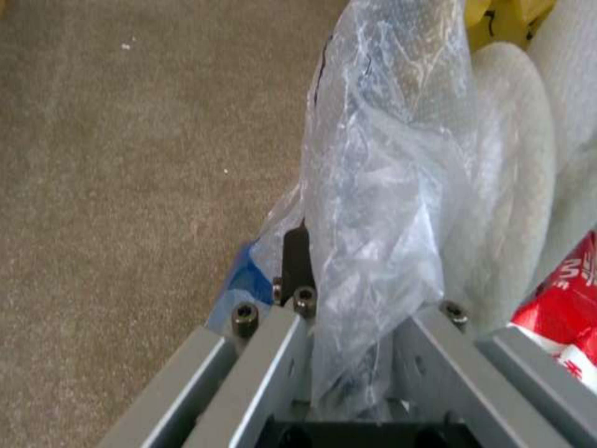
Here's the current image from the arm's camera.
(1) The surface at [61, 148] is how far from the surface at [134, 67]? No need to be exact.
Solution: 0.15m
(2) Work out how far the surface at [39, 405] is from the camera's viewpoint. No need to be exact.
Solution: 0.26m
(3) Tell me which of the surface at [63, 289] and the surface at [134, 67] is more distant from the lens.
Solution: The surface at [134, 67]
(4) Now find how far the surface at [39, 405] is from the surface at [63, 289]. No need to be exact.
Solution: 0.08m
(5) So how far away from us is the surface at [176, 31] in this picture? No need to be exact.
Solution: 0.52m
(6) Range to the surface at [82, 318]? No need to be exact.
Solution: 0.30m
(7) If I drew a straight line from the surface at [195, 72] to the surface at [176, 31], how long would it be? No need to be exact.
Solution: 0.09m
(8) closest to cam between the surface at [61, 148] and the surface at [195, 72]?
Solution: The surface at [61, 148]
